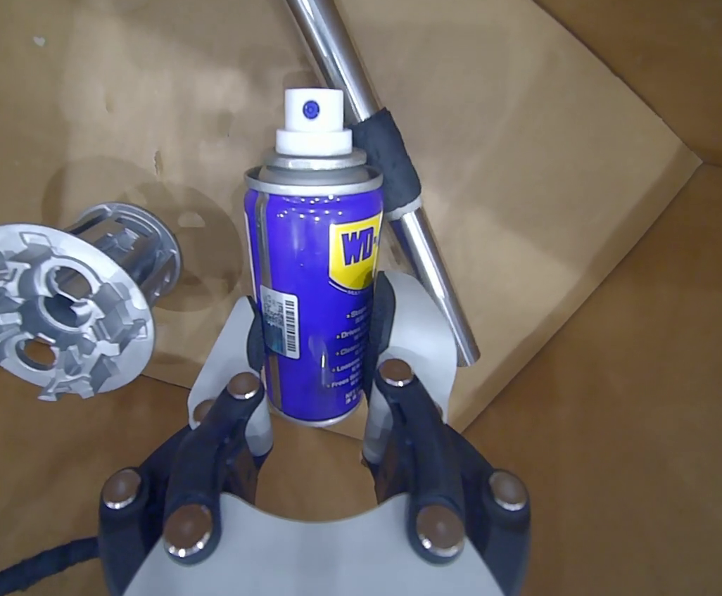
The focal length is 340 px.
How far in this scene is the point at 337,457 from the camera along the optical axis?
0.196 m

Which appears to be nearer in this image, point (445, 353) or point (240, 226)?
point (445, 353)

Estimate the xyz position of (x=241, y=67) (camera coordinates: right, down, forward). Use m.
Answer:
(-0.041, -0.079, 0.109)

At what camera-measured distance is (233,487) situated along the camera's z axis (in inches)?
2.82

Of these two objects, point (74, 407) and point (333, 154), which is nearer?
point (333, 154)

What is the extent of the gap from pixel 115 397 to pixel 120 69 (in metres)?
0.139

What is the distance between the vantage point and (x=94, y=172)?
0.380 ft

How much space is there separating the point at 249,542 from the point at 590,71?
185 millimetres

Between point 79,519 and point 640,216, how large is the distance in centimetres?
26.8

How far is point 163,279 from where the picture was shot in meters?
0.124

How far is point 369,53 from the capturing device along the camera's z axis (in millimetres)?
114

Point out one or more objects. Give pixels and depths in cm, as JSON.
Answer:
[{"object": "blue spray can", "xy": [307, 243], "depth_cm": 9.5}, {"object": "black foam wrap", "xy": [388, 142], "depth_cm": 11.4}, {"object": "metal rod", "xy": [326, 39], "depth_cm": 9.8}, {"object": "grey flanged hub", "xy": [53, 312], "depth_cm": 9.2}]

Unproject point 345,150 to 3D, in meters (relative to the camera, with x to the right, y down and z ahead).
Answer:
(-0.005, -0.042, 0.096)

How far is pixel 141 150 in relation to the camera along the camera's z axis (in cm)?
11.5

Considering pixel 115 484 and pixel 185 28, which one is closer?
pixel 115 484

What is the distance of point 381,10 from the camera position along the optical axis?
10.8 centimetres

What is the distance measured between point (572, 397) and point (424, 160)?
14.0 cm

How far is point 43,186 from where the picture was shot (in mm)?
115
